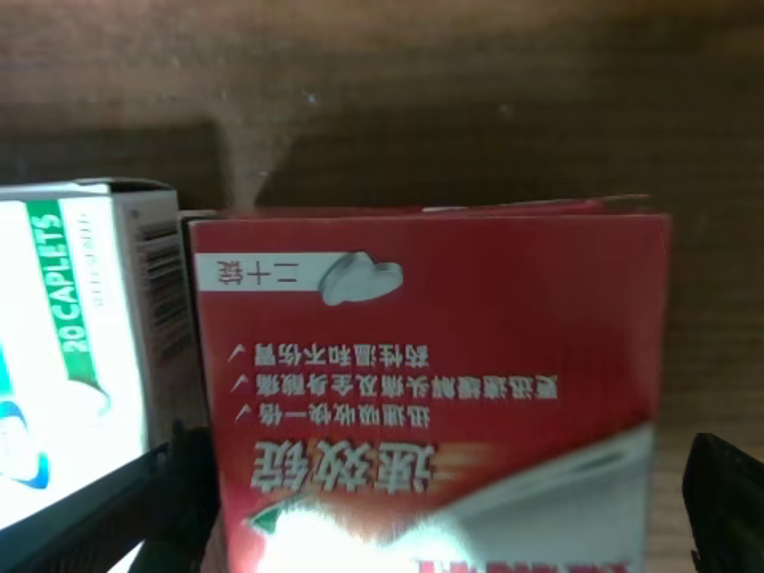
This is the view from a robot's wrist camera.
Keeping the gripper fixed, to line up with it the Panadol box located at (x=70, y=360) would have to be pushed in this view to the right.
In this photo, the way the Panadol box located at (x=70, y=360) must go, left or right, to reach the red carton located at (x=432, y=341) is right.
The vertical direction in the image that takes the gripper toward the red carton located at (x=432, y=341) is up.
